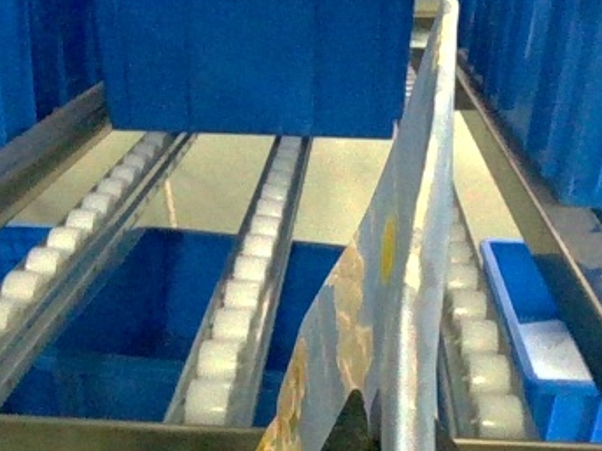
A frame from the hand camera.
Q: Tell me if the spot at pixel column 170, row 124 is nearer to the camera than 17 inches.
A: No
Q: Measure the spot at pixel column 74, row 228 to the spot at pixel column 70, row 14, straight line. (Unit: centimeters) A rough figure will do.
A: Around 30 centimeters
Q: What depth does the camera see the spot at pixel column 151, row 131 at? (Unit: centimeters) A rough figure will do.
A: Around 76 centimeters
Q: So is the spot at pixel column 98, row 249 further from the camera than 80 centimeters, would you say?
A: No
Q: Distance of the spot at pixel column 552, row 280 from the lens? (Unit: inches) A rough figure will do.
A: Around 19 inches
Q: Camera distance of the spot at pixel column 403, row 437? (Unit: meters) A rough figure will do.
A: Around 0.08 meters
